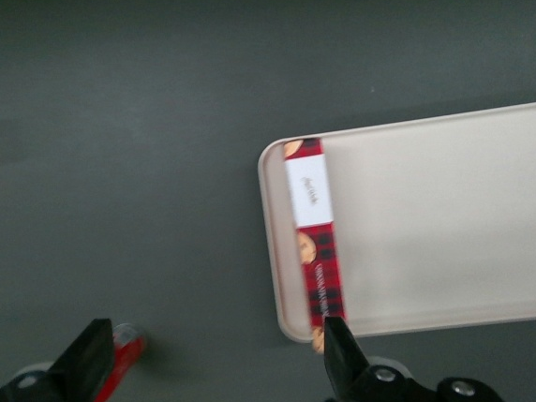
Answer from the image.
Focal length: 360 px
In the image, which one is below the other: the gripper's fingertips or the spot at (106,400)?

the spot at (106,400)

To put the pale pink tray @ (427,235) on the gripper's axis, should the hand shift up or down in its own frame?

down

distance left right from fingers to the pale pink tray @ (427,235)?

right: 248 mm

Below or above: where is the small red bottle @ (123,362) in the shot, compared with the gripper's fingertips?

below

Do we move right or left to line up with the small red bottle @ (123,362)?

left

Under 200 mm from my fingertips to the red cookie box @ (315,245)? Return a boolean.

false

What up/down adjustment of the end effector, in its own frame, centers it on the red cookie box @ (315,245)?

down: 28 mm

